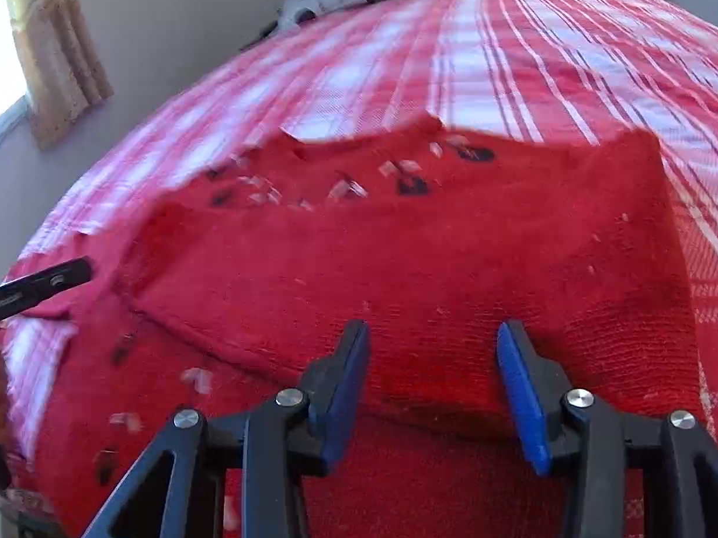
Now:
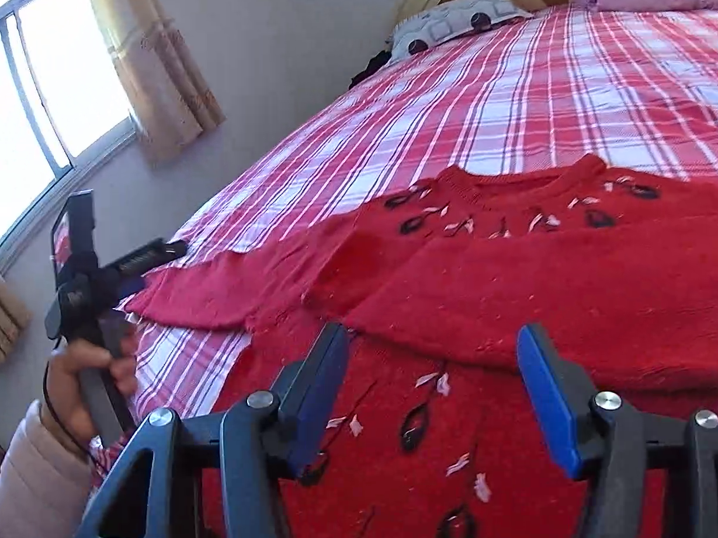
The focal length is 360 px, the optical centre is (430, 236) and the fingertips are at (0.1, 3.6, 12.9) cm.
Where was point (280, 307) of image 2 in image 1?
[97, 291]
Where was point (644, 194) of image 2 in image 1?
[476, 156]
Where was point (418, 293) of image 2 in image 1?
[201, 272]
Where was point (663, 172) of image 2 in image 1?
[511, 132]
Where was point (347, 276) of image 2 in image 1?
[145, 255]
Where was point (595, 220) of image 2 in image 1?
[406, 186]
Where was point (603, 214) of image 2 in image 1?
[418, 179]
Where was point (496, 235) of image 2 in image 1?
[293, 204]
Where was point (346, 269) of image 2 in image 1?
[146, 247]
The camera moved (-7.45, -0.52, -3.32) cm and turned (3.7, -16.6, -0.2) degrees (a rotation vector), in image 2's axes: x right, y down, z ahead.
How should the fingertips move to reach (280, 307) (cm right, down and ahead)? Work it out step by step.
Same point in image 1: (97, 291)
Lens distortion: too large to triangulate
Depth by eye: about 30.1 cm
Right of the camera: about -13.6 cm
Down from the camera: about 6.5 cm
Offset = (right, down, depth) - fingertips = (-13.6, 6.5, 30.1) - (0.1, 3.6, 12.9) = (-13.7, 2.9, 17.2) cm
Is that point where the fingertips would close? no
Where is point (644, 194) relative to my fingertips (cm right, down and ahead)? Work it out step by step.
Same point in image 1: (476, 156)
Lens distortion: too large to triangulate
Depth by eye: about 24.6 cm
Right of the camera: about 16.9 cm
Down from the camera: about -3.3 cm
Offset = (right, down, depth) - fingertips = (16.9, -3.3, 24.6) - (0.1, 3.6, 12.9) = (16.8, -6.9, 11.7) cm
Is that point where the fingertips would close? no
